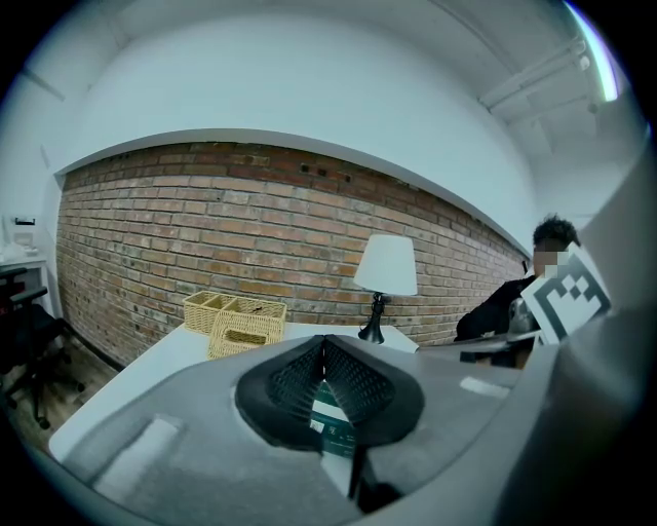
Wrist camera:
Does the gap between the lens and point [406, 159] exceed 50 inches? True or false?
false
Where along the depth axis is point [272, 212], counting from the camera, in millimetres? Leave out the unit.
599
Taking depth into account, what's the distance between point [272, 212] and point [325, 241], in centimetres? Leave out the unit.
25.3
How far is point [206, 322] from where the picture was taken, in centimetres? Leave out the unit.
36.0
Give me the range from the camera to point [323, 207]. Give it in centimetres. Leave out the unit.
63.8
